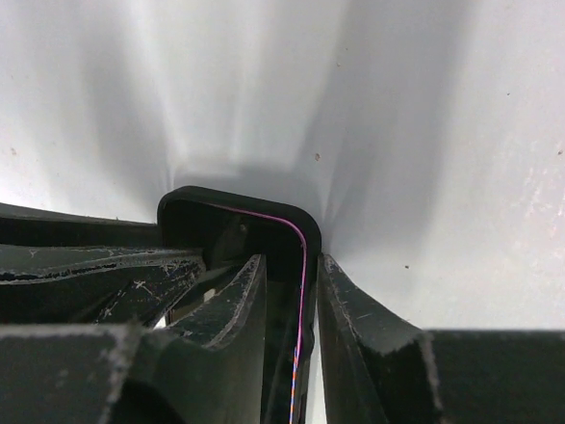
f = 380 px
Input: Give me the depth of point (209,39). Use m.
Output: 0.149 meters
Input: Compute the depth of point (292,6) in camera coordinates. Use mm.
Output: 131 millimeters
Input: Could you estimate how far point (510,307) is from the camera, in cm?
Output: 13.2 centimeters
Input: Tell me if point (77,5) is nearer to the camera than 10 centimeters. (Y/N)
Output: N
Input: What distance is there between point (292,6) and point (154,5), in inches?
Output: 2.4 inches
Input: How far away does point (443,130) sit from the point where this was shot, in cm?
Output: 12.3 centimeters
